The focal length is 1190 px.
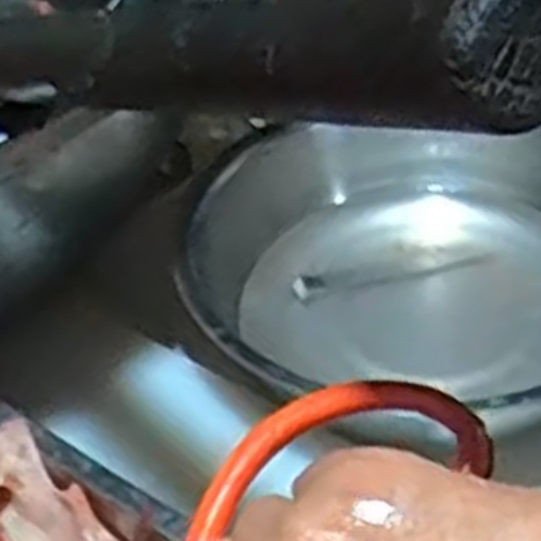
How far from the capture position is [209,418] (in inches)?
25.35

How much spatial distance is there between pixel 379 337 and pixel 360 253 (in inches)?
2.56

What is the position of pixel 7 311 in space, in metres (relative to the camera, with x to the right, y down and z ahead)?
(-0.141, 0.022, 0.657)

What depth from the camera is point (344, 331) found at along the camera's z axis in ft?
2.318

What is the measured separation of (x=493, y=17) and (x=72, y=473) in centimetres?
38.3

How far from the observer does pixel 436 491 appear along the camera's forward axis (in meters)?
0.282

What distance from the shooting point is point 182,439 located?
63.7 cm

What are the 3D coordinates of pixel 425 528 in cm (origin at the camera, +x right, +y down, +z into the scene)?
(3.6, 6.0, 27.4)

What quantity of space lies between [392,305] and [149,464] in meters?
0.179

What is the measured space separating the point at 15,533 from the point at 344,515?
330 mm

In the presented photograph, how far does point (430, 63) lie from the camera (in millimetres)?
243

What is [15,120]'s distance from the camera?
493 mm

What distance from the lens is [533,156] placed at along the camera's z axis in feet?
2.437

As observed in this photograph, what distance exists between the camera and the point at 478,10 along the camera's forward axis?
0.238 m

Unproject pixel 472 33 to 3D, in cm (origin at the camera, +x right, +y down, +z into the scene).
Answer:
(4.1, -4.8, 23.7)

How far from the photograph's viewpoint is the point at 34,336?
0.660 m
